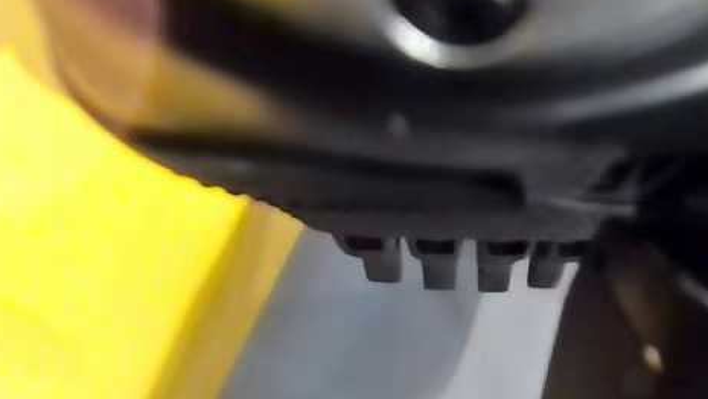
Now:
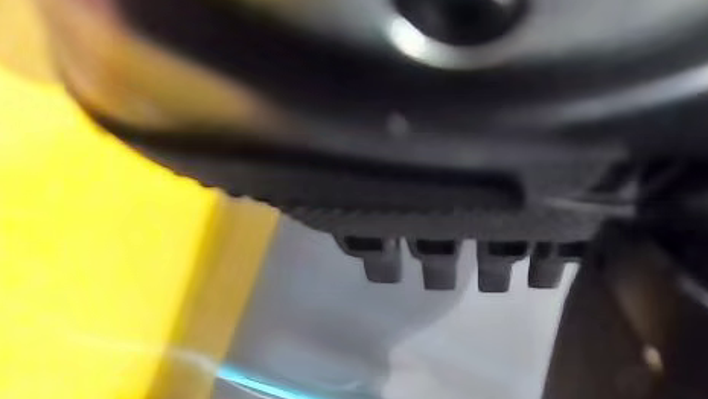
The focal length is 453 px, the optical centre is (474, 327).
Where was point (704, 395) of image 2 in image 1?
on the gripper
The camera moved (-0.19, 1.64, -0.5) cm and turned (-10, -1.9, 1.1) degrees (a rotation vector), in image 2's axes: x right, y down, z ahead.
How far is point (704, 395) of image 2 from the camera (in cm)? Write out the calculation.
In image 1: it moves with the camera, so can't triangulate
Depth ≈ 4.9 cm
